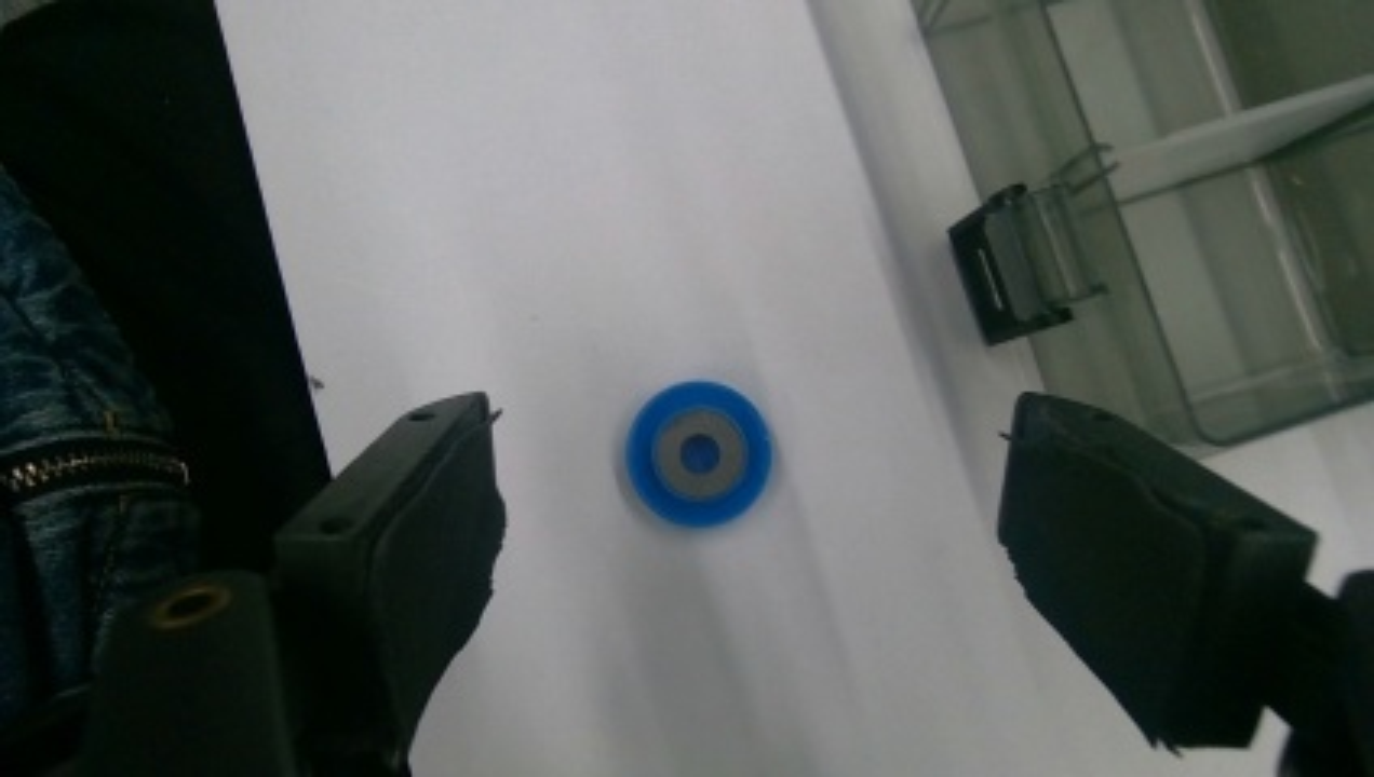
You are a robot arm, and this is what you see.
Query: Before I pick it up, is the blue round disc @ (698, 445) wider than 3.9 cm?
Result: no
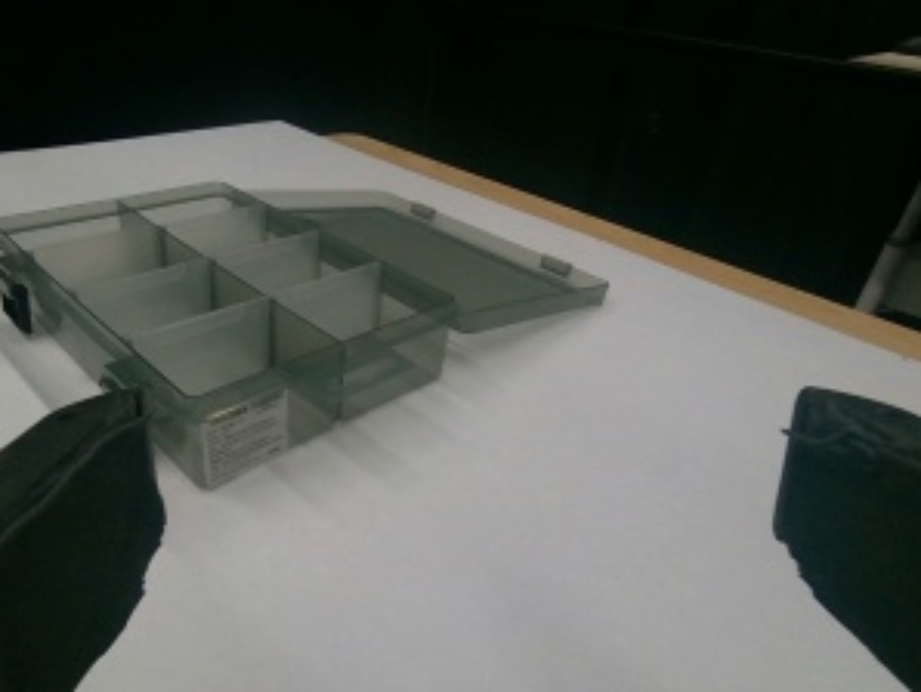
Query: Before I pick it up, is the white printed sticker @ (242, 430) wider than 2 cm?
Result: yes
